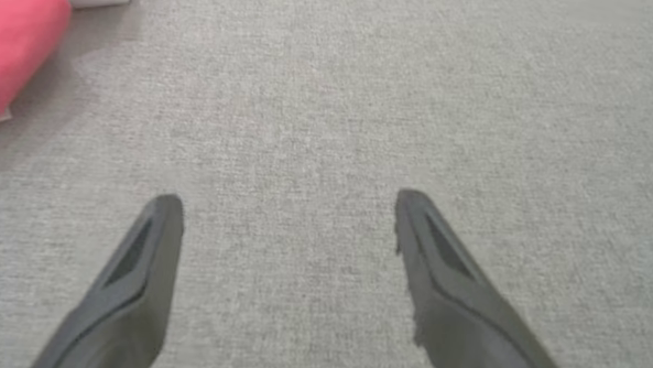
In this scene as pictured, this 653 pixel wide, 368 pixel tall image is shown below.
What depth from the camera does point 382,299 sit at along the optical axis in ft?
0.512

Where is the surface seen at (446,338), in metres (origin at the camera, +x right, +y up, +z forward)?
(0.018, -0.023, 0.082)

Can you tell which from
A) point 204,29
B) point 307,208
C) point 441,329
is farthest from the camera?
point 204,29

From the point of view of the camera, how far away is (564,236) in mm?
178

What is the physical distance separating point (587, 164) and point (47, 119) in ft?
0.647

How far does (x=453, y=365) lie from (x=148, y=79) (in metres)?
0.170

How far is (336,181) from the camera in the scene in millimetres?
183

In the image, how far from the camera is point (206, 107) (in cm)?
20.1

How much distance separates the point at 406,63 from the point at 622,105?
0.090m

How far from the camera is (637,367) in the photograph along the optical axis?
0.498 ft

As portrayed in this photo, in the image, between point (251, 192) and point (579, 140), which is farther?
point (579, 140)

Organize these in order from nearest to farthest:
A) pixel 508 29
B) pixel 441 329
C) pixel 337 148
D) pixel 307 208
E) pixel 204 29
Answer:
pixel 441 329 → pixel 307 208 → pixel 337 148 → pixel 204 29 → pixel 508 29

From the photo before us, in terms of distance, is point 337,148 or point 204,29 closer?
point 337,148

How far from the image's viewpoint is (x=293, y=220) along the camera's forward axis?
170 millimetres

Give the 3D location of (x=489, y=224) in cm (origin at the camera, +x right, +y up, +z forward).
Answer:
(5.2, -1.3, 17.7)

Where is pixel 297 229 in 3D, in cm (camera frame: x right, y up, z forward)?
(-0.9, -1.4, 16.8)

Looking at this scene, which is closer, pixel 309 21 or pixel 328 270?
pixel 328 270

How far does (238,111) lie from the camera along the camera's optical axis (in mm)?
201

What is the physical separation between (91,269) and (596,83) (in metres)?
0.214

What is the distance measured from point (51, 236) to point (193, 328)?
5.4cm

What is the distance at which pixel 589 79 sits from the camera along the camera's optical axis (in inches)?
9.46

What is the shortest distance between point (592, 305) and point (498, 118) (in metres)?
0.081

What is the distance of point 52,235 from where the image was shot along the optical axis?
156 mm
